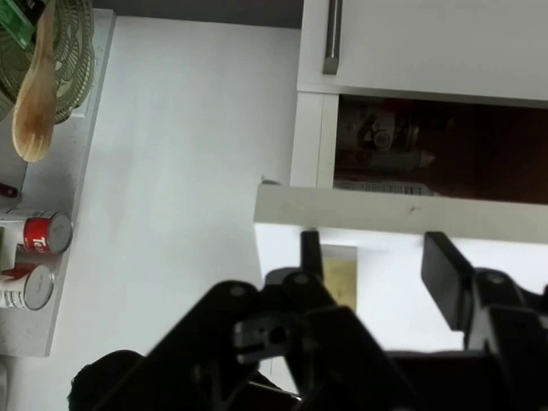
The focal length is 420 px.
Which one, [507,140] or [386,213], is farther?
[507,140]

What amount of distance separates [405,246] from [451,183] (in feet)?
2.049

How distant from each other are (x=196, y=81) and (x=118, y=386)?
0.822 meters

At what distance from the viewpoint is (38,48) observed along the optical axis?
43.0 centimetres

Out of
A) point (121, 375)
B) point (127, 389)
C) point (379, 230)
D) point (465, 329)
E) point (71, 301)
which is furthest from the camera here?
point (71, 301)

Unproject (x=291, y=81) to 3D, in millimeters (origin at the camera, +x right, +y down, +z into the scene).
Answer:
(37, -249, 840)

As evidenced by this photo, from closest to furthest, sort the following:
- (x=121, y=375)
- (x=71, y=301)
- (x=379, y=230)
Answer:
(x=379, y=230) < (x=121, y=375) < (x=71, y=301)

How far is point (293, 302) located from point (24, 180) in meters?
0.827

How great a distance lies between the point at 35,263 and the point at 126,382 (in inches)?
29.05

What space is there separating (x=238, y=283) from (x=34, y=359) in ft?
2.539

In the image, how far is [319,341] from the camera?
9.2 cm

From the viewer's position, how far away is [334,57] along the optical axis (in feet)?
1.479

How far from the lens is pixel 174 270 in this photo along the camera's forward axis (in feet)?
2.507

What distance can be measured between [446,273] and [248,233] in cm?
64.5

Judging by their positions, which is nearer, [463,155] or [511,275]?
[511,275]

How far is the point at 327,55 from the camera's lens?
45.4 cm

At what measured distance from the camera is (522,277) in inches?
7.17

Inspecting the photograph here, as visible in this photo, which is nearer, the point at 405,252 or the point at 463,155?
the point at 405,252

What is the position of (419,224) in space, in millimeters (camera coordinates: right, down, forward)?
(59, 8, 166)

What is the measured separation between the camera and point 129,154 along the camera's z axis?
0.818m

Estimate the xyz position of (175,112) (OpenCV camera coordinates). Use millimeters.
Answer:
(-193, -182, 834)

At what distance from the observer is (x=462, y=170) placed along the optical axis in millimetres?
740

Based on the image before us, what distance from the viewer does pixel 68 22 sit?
50.0 cm
